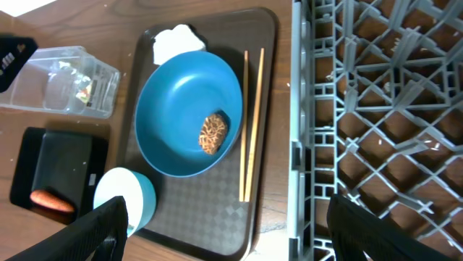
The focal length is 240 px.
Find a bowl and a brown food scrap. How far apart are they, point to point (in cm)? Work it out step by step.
Bowl: at (192, 90), depth ≈ 42.5 cm
Brown food scrap: at (214, 129), depth ≈ 36.7 cm
Offset in the image plane ≈ 8.3 cm
Depth offset = 42.5 - 36.7 = 5.8 cm
Distance = √(offset in the image plane² + depth offset²) = √(8.3² + 5.8²) = 10.1 cm
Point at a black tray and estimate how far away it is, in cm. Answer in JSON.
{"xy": [201, 224], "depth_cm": 37.9}
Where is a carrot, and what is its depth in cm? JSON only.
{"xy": [42, 198], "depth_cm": 53.6}
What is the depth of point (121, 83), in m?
0.518
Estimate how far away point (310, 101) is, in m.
0.303
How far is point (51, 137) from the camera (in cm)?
59.8
